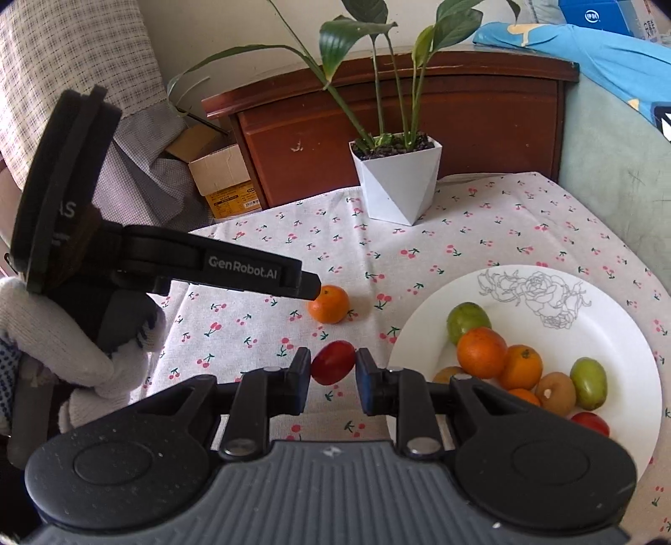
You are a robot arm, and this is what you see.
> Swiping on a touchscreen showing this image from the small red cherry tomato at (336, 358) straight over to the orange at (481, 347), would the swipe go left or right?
right
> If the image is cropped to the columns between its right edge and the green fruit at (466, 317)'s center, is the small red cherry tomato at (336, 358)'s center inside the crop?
no
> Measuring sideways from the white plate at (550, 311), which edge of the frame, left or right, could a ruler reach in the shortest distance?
right
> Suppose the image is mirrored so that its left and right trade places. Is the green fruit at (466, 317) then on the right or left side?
left
